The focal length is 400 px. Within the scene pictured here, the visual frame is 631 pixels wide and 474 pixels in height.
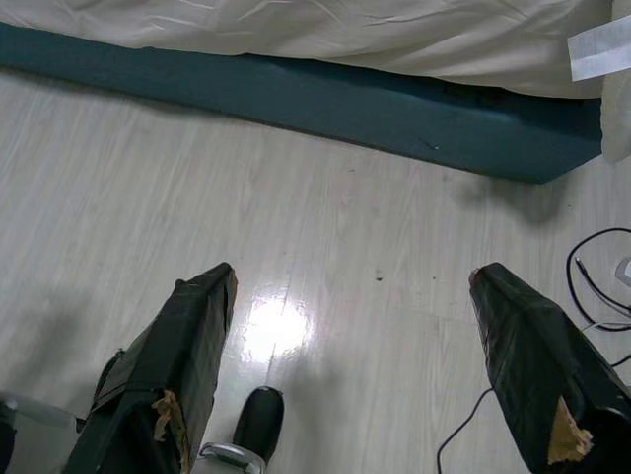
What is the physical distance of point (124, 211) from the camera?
2.520ft

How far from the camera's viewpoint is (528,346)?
0.08 meters

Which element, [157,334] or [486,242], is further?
[486,242]

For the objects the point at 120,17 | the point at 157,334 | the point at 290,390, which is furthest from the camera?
the point at 290,390

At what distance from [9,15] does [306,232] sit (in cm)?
58.7

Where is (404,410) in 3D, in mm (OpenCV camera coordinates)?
(156, 315, 700)

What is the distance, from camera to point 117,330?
705 mm

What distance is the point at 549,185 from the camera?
2.782 ft

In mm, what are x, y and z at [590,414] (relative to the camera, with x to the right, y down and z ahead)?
(42, 28, 60)

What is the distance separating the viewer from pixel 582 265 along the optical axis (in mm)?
785

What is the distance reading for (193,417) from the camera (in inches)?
2.89

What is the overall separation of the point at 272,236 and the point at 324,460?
0.41 metres

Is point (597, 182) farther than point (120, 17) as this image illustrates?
Yes

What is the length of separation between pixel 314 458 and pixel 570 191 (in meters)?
0.74

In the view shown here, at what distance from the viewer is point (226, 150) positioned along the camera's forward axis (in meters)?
0.82

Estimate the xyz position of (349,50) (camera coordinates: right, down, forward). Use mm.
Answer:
(43, -236, 518)

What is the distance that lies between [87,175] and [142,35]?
0.34m

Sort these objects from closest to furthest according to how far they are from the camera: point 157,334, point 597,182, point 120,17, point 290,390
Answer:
point 157,334 → point 120,17 → point 290,390 → point 597,182

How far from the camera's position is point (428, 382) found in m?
0.72

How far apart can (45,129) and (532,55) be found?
0.88 metres

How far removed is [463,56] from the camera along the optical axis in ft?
1.61

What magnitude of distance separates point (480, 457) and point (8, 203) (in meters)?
0.98
